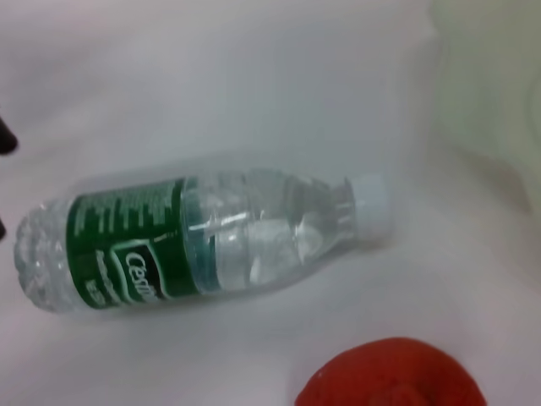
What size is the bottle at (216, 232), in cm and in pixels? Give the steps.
True span: about 17.5 cm
Opposite edges: (14, 259), (387, 211)
Span in pixels = sqrt((387 - 14)^2 + (259 - 211)^2) = 376 px
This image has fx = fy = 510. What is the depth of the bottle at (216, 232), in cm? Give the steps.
Distance from the camera = focal length * true span / span in pixels = 510 * 17.5 / 376 = 23.7 cm
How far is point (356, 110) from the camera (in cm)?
30.4
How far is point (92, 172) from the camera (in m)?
0.312
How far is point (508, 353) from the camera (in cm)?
24.2
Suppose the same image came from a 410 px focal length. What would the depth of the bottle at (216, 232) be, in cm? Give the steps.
Distance from the camera = focal length * true span / span in pixels = 410 * 17.5 / 376 = 19.1 cm
